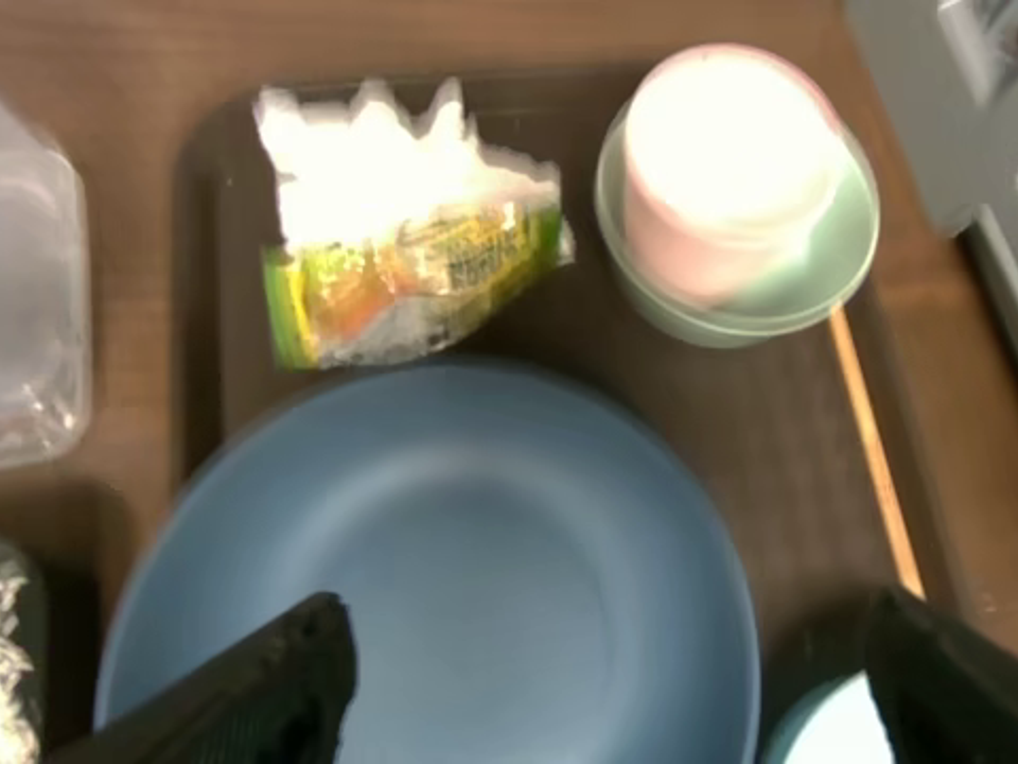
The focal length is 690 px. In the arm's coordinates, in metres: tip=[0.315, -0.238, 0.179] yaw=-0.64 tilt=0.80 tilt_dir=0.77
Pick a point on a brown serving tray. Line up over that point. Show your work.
Brown serving tray: at (747, 406)
Where the gripper would land: (521, 619)
Error right in the image: about 0.096 m
Error up in the image: about 0.091 m
Image right, in the arm's axes = (cos(yaw), sin(yaw)) = (cos(-0.64), sin(-0.64)) = (0.802, -0.597)
Image up, in the arm's axes = (-sin(yaw), cos(yaw)) = (0.597, 0.802)
Move = error right * image right + error up * image up = 0.096 * (0.802, -0.597) + 0.091 * (0.597, 0.802) = (0.131, 0.016) m
Target = tip + move = (0.315, -0.238) + (0.131, 0.016) = (0.446, -0.222) m
Length of the move = sqrt(0.131^2 + 0.016^2) = 0.132 m
Lined up already (within 0.02 m)? 0.132 >= 0.02, so no
